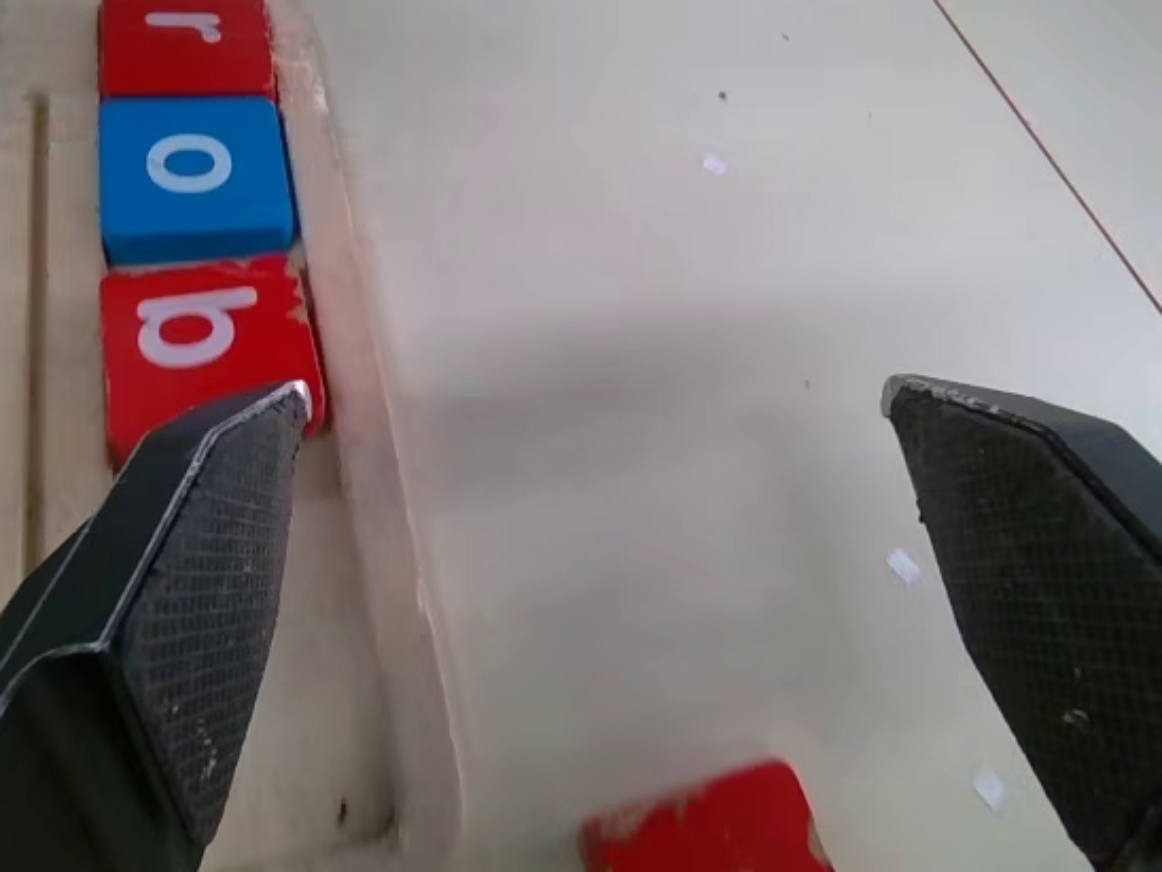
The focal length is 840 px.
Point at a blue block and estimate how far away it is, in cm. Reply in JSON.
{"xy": [194, 172], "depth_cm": 14.4}
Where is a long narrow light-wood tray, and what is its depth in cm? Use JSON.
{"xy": [348, 775], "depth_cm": 10.8}
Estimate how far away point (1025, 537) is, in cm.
7.5
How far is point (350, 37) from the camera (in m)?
0.18
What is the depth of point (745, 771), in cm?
11.4
